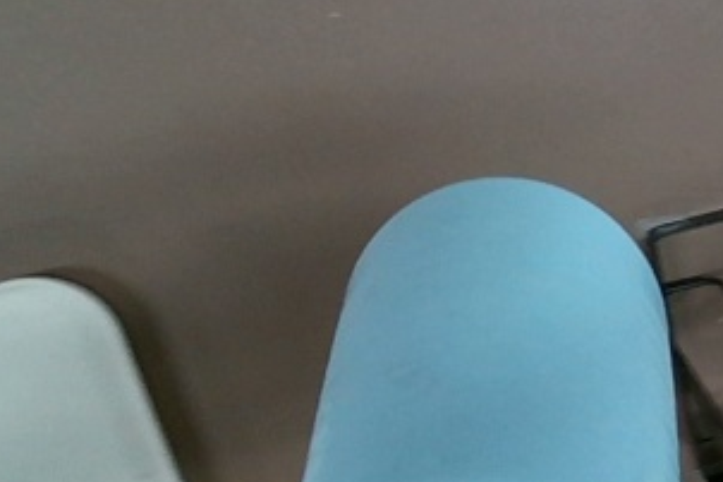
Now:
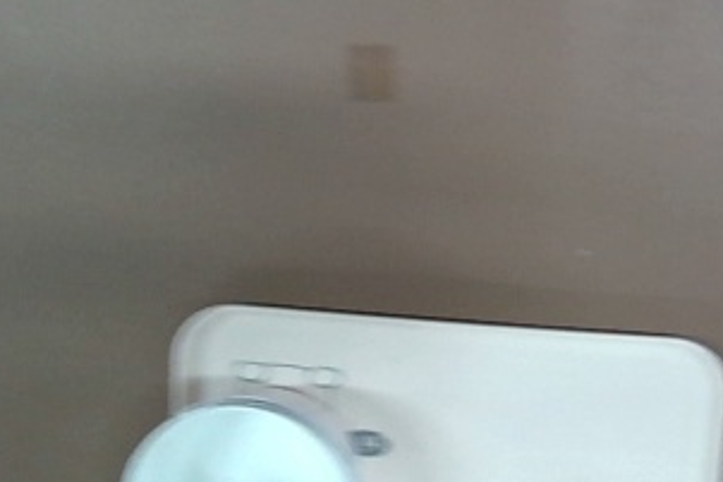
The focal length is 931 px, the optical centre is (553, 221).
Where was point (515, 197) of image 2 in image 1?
out of view
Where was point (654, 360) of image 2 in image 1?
[16, 315]
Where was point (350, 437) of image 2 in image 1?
out of view
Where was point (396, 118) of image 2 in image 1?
out of view
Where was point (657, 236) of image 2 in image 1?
out of view
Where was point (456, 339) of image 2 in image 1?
out of view
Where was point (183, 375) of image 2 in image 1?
out of view
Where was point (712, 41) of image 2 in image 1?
out of view
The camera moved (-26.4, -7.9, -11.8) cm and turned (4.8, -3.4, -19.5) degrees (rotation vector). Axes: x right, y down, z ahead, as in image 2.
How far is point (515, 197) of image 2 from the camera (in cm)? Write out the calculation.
Same point in image 1: out of view, so can't triangulate
Depth ≈ 50.0 cm
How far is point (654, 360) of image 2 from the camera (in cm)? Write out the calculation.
Same point in image 1: (16, 315)
Lens distortion: small
Corrected for the turn = (16, 315) rotated by (-4.8, 3.4, 19.5) degrees = (71, 217)
Disparity in x = 71 - 654 = -583 px
Pixels from centre = 71 - 553 = -482 px
Depth = (focal length * move right - pixels from centre * move ahead) / disparity = (931 * (-26.4) - (-482) * (-11.8)) / (-583) = (-24578.4 - 5687.6) / (-583) = -30266 / (-583) = 51.9 cm
